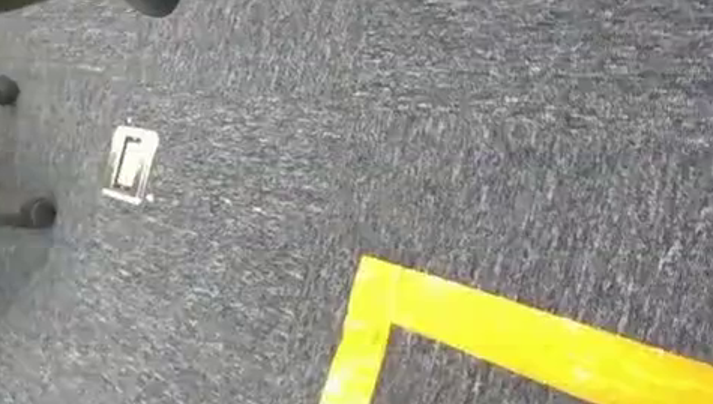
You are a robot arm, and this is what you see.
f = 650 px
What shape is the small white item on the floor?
It is roughly rectangular, with a smaller rectangle in its middle.
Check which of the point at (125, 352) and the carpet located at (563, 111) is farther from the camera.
The point at (125, 352)
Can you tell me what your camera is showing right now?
I see a grey, flecked carpet with strips of yellow tape meeting at a corner, a small white plate-like item lying flat, and some dark rounded objects at the left and top edges.
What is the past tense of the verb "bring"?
The past tense of "bring" is "brought".
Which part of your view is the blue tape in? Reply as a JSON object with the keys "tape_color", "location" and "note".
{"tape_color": "yellow", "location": "lower right", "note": "The tape is yellow, not blue."}
